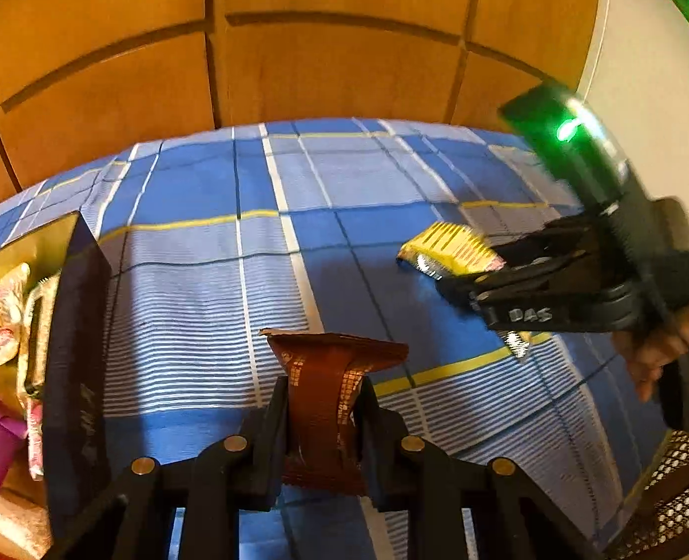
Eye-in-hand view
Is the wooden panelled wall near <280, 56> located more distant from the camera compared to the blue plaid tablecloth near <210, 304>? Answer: Yes.
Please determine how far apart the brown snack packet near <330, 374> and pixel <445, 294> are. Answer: 128 mm.
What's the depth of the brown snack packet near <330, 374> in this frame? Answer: 96 mm.
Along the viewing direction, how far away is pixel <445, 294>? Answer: 200 mm.
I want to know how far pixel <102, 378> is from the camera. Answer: 127 mm.
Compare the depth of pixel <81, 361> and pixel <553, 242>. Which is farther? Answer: Pixel <553, 242>.
